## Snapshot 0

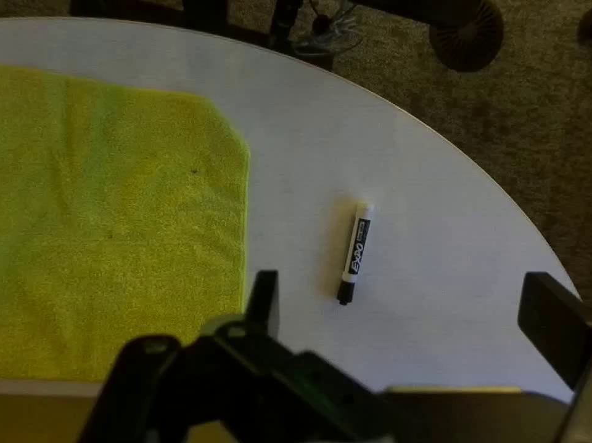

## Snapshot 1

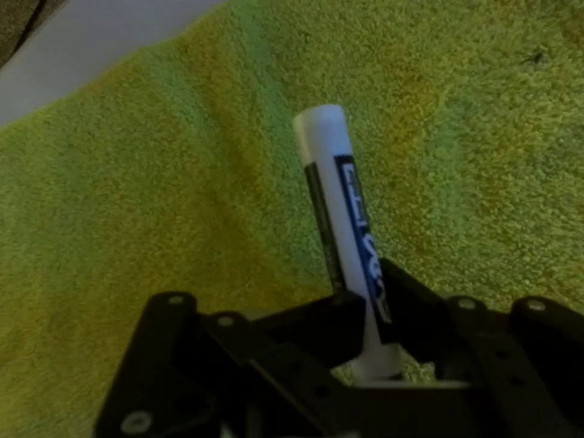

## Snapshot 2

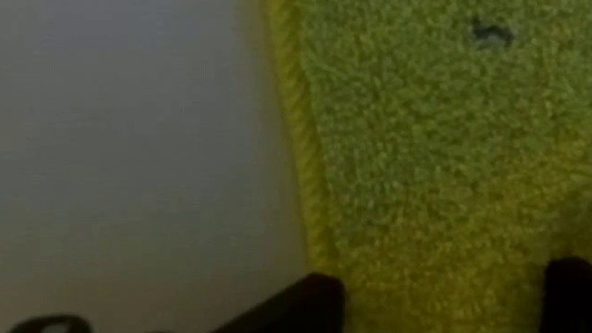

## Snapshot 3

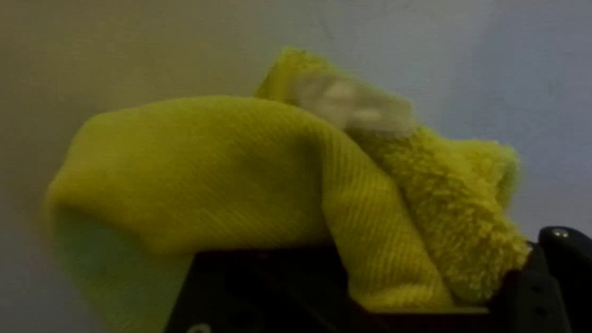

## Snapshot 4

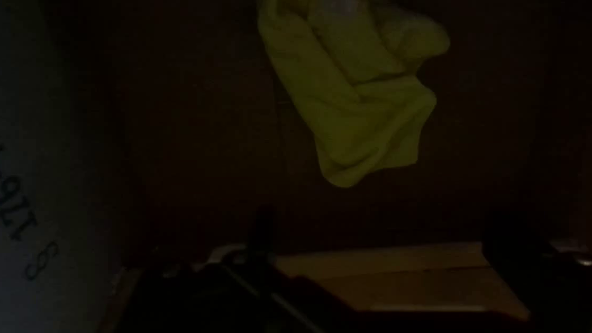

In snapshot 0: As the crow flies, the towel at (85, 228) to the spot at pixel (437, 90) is 1.01 metres.
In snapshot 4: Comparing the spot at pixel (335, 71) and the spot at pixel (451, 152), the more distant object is the spot at pixel (451, 152).
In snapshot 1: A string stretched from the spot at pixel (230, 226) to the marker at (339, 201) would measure 0.07 metres.
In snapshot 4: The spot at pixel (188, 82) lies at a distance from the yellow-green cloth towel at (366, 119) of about 0.18 metres.
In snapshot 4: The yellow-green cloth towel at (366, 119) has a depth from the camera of 0.37 metres.
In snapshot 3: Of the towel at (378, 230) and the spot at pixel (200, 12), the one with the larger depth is the spot at pixel (200, 12).
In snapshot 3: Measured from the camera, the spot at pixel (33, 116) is 0.17 metres away.
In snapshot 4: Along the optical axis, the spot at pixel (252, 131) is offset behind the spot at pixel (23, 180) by 0.15 metres.
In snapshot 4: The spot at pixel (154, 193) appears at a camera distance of 0.45 metres.
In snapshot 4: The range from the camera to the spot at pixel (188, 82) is 0.38 metres.
